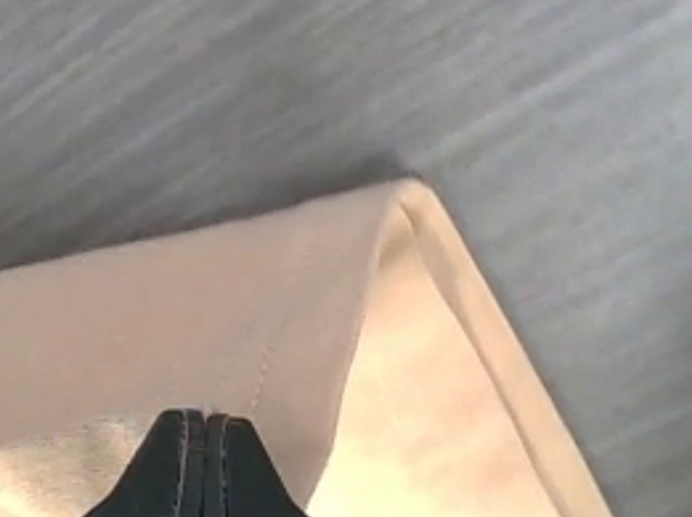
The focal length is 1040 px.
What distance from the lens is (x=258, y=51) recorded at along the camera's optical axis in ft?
0.68

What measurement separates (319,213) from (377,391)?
0.04 meters

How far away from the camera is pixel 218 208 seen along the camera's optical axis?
0.703 feet

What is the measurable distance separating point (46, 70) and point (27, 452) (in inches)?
3.05

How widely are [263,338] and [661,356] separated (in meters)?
0.08

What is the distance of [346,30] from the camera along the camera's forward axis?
0.20m

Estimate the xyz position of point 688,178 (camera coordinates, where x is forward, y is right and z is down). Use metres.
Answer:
(0.207, 0.064, -0.015)

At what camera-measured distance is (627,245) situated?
0.691ft

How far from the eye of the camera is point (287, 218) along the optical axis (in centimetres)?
21.1

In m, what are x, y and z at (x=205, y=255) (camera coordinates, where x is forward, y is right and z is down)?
(0.211, -0.029, 0.000)

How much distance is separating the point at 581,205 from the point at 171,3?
90 millimetres

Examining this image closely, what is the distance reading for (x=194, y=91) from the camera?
0.21 metres

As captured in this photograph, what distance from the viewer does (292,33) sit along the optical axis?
8.05 inches

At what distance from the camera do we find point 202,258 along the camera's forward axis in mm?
211

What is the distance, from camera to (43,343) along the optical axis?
0.687 ft

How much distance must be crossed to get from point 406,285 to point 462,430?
0.111 ft

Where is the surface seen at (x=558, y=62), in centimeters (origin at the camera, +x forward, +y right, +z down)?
(20.3, 3.9, -3.7)

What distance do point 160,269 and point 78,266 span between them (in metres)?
0.02
